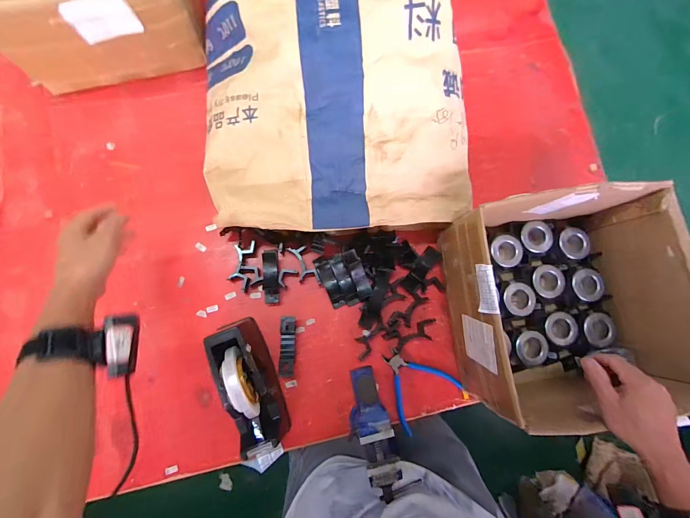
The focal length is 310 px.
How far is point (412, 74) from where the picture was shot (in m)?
0.498

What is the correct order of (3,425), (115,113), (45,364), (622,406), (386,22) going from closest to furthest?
(3,425)
(45,364)
(622,406)
(386,22)
(115,113)

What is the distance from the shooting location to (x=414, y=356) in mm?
587

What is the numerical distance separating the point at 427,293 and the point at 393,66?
39.4 cm

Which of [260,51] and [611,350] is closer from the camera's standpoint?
[260,51]

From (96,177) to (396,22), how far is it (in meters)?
0.602

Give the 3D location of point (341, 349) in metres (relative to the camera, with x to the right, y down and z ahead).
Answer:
(-0.006, 0.168, 0.584)

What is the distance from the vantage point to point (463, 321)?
51.6 cm

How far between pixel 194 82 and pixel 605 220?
0.854 metres

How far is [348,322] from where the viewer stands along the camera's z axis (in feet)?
1.932

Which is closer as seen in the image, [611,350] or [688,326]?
[688,326]

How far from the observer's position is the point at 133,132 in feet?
2.033

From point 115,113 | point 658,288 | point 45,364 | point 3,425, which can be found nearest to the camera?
point 3,425

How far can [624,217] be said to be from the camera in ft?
1.820

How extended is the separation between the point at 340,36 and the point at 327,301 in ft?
1.414

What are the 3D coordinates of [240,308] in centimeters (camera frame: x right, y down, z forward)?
(-19.6, 9.2, 58.9)

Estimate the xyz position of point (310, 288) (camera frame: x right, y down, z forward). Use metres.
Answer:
(-0.064, 0.055, 0.593)

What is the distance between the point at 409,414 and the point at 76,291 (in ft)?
1.733

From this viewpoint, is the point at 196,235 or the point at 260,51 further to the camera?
the point at 196,235

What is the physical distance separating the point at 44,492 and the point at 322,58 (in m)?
0.578

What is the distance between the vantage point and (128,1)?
473 mm

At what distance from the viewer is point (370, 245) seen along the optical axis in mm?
571

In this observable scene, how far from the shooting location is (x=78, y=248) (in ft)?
1.217
